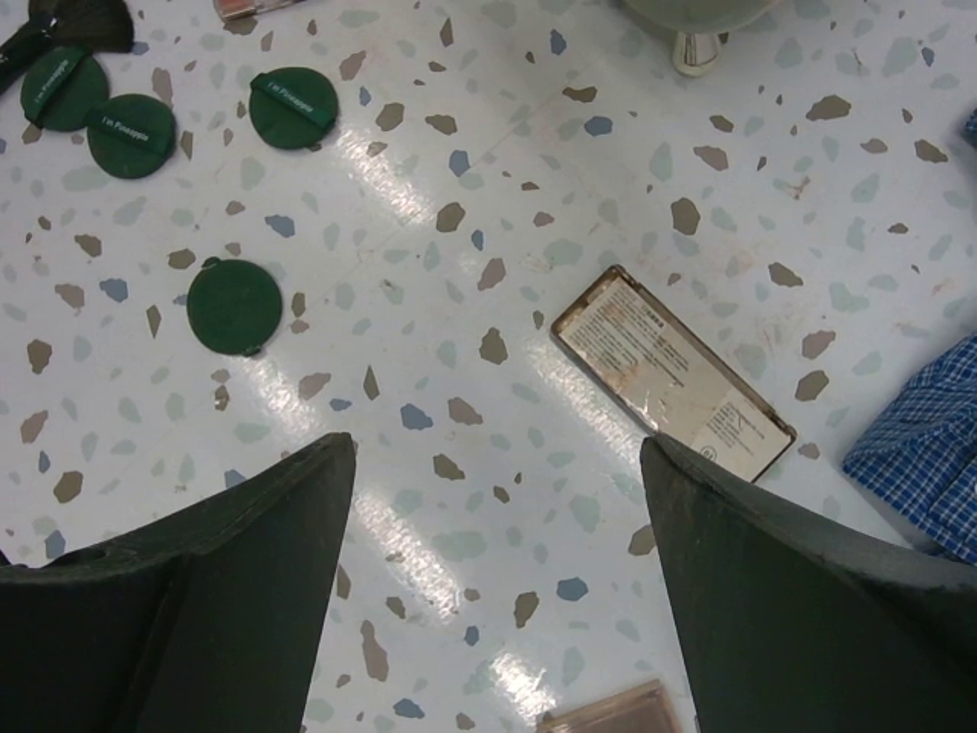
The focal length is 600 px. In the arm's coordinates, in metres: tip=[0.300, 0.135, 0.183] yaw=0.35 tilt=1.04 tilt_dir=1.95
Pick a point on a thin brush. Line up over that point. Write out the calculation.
Thin brush: pixel (89, 23)
Where the gripper would land: (514, 462)
Offset right in the image ≈ -0.251 m
Offset up in the image ≈ 0.259 m
Image right, in the arm's axes = (cos(yaw), sin(yaw)) = (cos(0.35), sin(0.35)) = (0.939, 0.343)
Image up, in the arm's axes = (-sin(yaw), cos(yaw)) = (-0.343, 0.939)
Move = offset right · image right + offset up · image up = -0.251 · (0.939, 0.343) + 0.259 · (-0.343, 0.939) = (-0.325, 0.157) m
New position = tip + move = (0.300, 0.135) + (-0.325, 0.157) = (-0.025, 0.292) m
Length of the move = √((-0.325)² + 0.157²) = 0.361 m
Lined up to begin with (within 0.02 m)? 0.361 ≥ 0.02, so no
